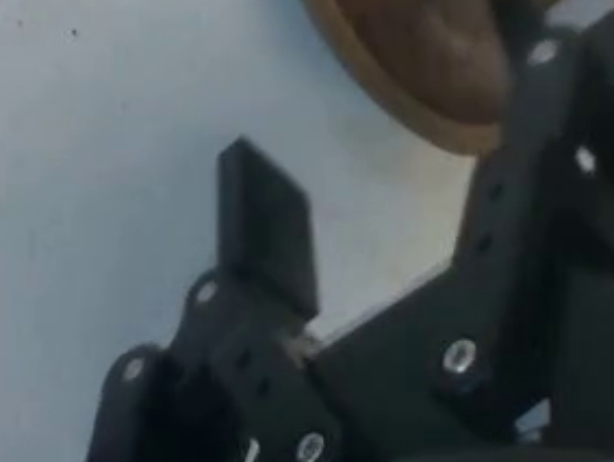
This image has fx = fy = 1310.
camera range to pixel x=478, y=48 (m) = 0.279
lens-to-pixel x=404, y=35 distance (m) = 0.277
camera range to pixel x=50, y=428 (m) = 0.359
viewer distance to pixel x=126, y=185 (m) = 0.313
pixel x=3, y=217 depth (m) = 0.323
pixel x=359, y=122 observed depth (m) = 0.297
